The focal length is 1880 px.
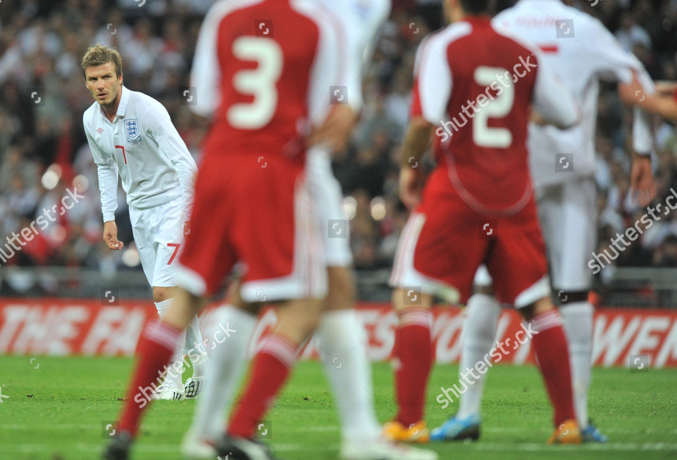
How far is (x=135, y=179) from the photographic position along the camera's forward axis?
1602 cm

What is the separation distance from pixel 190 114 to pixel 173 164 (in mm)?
18941

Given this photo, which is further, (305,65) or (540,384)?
(540,384)

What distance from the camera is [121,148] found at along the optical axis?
15875 millimetres

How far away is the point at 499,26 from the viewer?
36.2ft

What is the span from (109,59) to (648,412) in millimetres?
5235

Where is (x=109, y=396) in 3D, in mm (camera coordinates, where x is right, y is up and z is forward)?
(-1886, -1368, 15453)

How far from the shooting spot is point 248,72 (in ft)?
26.8

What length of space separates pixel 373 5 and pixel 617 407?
4591mm

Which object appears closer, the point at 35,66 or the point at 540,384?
the point at 540,384

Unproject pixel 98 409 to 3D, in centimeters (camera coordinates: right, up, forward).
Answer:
(-169, -127, 1325)

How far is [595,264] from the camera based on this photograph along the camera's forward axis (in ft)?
80.9

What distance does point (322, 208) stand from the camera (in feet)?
27.7

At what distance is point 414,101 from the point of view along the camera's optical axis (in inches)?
381

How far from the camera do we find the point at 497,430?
449 inches

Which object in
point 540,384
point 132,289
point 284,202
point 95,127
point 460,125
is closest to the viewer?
point 284,202

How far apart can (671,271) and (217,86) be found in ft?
61.8

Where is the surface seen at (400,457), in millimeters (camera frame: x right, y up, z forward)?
(277, -1012, 8367)

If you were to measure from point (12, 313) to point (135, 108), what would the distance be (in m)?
14.7

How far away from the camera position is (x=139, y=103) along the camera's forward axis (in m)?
15.6

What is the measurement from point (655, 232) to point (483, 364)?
18041 millimetres

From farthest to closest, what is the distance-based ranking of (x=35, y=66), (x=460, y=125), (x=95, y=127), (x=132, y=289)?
(x=35, y=66)
(x=132, y=289)
(x=95, y=127)
(x=460, y=125)

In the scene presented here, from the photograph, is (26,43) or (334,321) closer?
(334,321)
